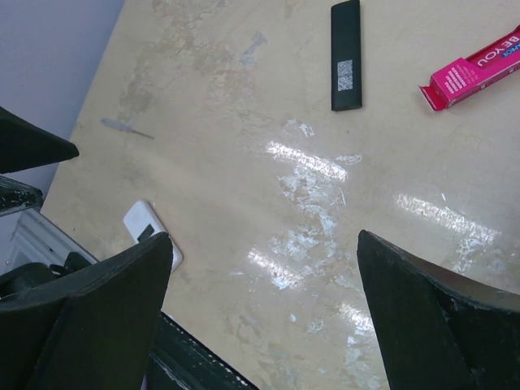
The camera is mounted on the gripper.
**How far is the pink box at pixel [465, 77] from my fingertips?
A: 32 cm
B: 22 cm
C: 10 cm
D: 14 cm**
A

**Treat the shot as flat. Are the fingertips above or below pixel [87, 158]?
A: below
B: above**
A

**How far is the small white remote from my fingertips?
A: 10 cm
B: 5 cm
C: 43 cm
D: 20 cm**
C

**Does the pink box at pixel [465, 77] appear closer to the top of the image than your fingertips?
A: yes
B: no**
A

